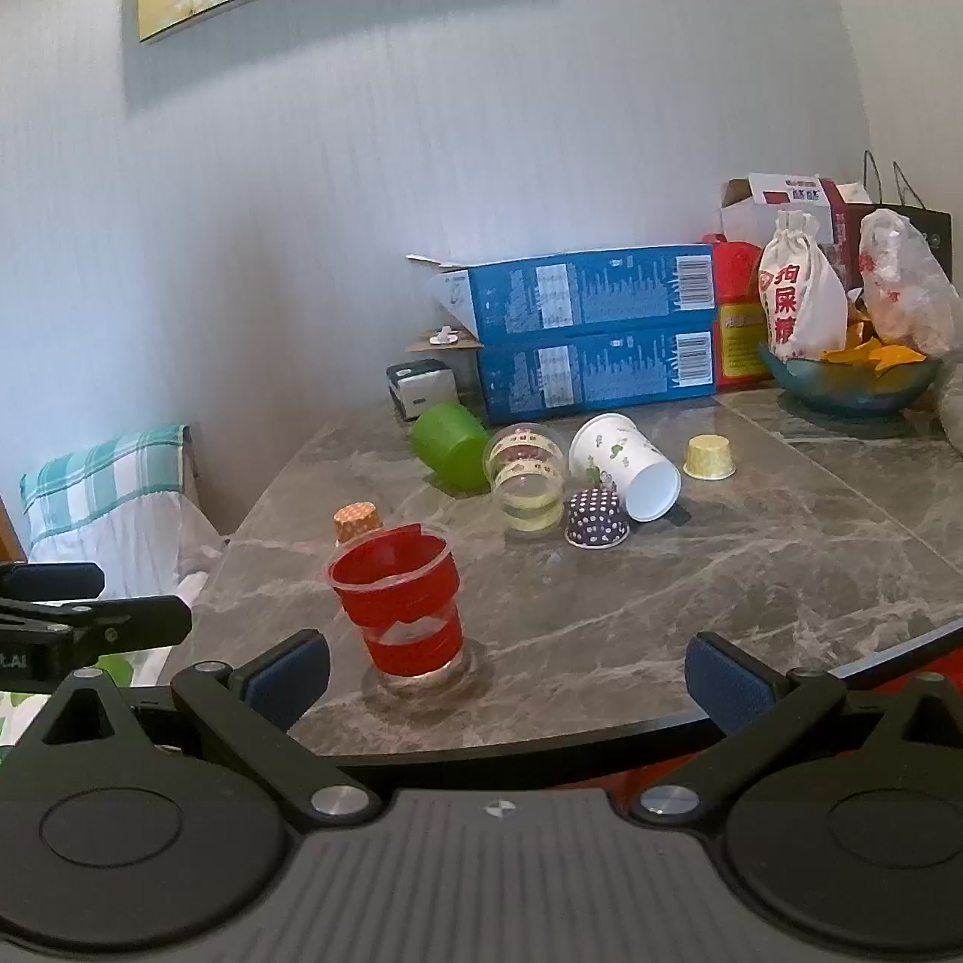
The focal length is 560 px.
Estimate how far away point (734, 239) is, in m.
0.817
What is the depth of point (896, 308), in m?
0.469
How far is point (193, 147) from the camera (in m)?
0.709
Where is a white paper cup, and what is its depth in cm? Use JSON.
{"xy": [609, 453], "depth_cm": 42.6}
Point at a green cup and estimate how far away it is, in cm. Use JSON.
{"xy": [446, 437], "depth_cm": 52.4}
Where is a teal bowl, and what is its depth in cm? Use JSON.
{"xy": [835, 388], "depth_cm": 51.8}
